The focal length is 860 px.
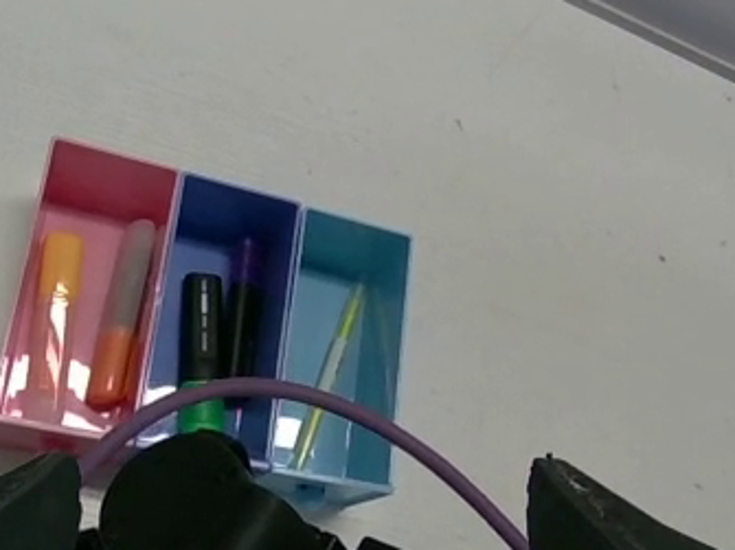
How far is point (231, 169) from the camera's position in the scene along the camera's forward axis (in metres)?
0.604

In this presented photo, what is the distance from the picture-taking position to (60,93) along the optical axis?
0.576 m

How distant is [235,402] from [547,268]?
282 mm

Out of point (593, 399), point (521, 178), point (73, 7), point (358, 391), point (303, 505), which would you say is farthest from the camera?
point (521, 178)

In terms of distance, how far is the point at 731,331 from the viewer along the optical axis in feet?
2.416

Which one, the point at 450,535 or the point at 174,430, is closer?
the point at 174,430

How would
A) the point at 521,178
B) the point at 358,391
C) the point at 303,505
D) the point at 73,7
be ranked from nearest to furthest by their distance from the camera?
1. the point at 303,505
2. the point at 358,391
3. the point at 73,7
4. the point at 521,178

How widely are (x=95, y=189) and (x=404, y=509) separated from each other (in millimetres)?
283

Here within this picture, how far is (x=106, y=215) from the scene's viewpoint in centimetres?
54.7

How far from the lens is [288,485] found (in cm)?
49.8

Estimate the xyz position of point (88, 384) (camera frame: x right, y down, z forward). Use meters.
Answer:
(-0.166, 0.065, 0.502)

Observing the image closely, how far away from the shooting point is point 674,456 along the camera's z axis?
665mm

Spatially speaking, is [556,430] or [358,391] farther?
[556,430]

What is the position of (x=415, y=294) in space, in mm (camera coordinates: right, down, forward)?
(34, 15, 625)

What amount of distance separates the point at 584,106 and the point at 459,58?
12.1 cm

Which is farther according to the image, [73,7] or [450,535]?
[73,7]

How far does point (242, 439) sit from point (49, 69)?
0.916ft

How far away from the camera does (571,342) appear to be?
0.665 m

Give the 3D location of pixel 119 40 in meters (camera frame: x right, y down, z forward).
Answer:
(-0.172, -0.161, 0.608)

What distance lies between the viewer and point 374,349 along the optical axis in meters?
0.559

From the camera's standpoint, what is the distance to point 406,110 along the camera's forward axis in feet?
2.244

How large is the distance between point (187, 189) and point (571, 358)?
0.318 metres

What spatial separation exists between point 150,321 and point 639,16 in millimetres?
583
